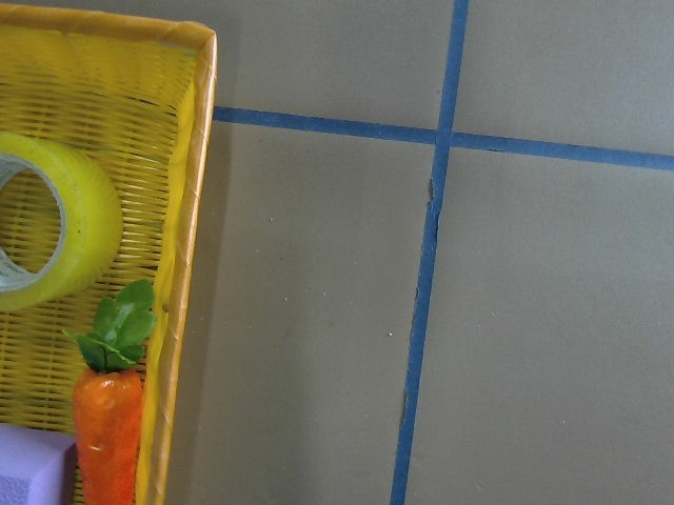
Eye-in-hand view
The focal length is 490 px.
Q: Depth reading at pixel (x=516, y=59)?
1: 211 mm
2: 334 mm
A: 2
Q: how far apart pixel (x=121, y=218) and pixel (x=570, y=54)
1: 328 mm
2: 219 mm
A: 1
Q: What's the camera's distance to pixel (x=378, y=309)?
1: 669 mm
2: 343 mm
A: 2
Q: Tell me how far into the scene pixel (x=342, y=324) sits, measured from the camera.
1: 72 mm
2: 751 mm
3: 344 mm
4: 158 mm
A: 3
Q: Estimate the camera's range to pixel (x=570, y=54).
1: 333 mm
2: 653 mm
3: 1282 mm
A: 1
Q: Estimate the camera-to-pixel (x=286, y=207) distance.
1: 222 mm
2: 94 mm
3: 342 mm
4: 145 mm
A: 3
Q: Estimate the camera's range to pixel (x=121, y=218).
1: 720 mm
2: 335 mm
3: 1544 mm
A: 2
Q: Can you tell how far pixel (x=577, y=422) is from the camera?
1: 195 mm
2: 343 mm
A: 2
